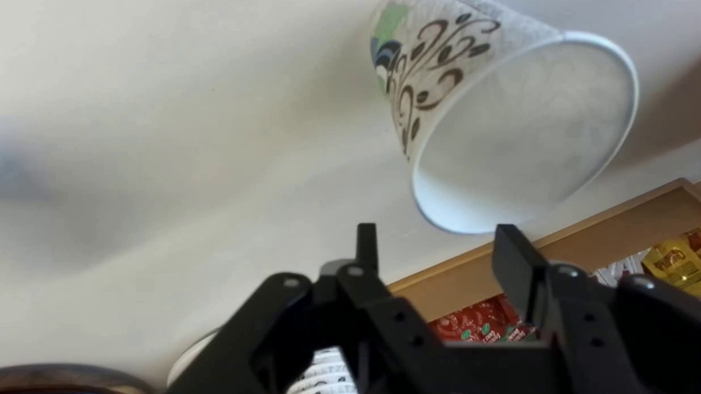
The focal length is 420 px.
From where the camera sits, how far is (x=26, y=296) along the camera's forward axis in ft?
0.97

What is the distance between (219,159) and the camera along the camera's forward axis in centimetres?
25.4

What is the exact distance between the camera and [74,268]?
0.945ft

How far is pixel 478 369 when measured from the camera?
8.5 centimetres

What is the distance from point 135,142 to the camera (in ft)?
0.76

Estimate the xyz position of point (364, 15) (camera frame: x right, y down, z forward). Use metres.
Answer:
(0.007, -0.093, 0.214)

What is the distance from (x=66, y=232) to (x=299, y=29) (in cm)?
19.4

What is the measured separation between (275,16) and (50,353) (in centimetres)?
33.4

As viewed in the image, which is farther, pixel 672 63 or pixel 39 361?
pixel 39 361

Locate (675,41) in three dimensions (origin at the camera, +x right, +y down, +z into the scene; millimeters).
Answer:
(218, -104, 276)

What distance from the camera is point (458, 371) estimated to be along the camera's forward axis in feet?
0.24

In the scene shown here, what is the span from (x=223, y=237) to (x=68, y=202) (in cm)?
9.5

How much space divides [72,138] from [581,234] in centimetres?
41.3

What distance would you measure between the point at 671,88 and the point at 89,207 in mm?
411

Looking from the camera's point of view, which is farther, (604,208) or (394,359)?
(604,208)

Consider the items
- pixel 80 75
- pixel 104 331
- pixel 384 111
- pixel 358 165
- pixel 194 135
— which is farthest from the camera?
pixel 104 331

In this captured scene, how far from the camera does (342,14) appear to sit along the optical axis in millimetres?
211

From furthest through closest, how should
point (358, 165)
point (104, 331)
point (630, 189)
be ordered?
point (630, 189) > point (104, 331) > point (358, 165)

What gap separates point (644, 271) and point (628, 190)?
0.08m

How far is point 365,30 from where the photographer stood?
0.720ft

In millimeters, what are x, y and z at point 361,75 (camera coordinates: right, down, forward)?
(6, -69, 238)

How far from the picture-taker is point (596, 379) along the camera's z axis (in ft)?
0.24

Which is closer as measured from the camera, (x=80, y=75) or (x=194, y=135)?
(x=80, y=75)
